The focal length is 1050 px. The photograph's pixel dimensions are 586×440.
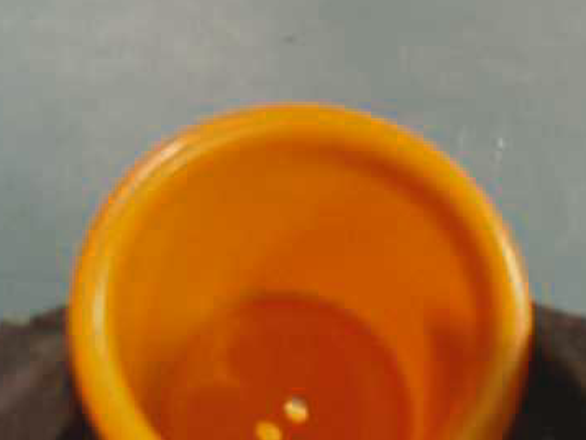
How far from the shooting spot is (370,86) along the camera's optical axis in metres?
0.290

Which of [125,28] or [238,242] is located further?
[125,28]

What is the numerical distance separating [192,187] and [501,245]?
40mm

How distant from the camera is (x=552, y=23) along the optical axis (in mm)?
305

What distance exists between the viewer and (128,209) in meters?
0.126

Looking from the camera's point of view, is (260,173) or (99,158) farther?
(99,158)

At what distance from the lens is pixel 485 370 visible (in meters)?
0.122

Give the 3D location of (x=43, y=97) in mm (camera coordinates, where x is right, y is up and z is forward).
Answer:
(-67, 33, 279)

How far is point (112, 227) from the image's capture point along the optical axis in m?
0.124

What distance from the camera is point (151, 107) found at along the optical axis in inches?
11.05

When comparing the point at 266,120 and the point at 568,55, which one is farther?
the point at 568,55

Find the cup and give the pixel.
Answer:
(293,301)

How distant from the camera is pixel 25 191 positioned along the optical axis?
0.875 feet

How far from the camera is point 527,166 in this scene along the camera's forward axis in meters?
0.283

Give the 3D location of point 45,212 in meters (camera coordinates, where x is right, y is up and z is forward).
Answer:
(-0.063, 0.002, 0.264)

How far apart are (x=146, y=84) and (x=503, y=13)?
0.105 meters

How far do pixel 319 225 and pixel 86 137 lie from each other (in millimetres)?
140

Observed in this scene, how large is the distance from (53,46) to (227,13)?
49 millimetres
